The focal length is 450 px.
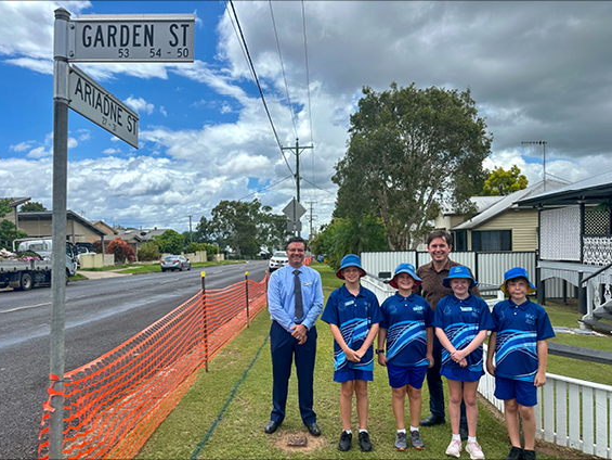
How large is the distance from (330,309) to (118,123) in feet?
7.55

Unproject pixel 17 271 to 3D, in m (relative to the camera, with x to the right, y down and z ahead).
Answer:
(-13.02, 1.89, 20.08)

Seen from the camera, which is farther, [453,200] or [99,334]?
[453,200]

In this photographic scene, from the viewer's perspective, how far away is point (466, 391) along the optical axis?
382 cm

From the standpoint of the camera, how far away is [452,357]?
3.78 m

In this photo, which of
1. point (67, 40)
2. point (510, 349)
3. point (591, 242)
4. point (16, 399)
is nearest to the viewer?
point (67, 40)

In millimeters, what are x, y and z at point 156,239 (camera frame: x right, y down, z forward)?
(-21708, 1344, 64610)

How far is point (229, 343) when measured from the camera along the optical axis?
27.0ft

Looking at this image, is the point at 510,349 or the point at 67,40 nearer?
the point at 67,40

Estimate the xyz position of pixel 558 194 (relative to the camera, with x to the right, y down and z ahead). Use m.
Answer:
(6.64, -0.93, 11.74)

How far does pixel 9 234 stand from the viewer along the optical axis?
29.9 metres

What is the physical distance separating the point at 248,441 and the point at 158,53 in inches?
131

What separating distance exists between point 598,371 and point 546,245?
37.1 ft

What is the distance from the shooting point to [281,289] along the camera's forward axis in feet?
14.6

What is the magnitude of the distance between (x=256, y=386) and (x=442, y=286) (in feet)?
9.08

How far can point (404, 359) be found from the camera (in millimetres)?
3847

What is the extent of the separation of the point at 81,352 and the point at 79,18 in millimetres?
6679

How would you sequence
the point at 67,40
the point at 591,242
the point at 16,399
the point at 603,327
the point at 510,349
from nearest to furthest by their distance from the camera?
the point at 67,40
the point at 510,349
the point at 16,399
the point at 603,327
the point at 591,242

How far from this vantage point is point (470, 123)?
2245cm

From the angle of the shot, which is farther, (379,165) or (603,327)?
(379,165)

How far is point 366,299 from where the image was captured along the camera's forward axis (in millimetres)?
3967

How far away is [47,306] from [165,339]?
8.18 meters

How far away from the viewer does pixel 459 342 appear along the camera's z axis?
3.80 metres
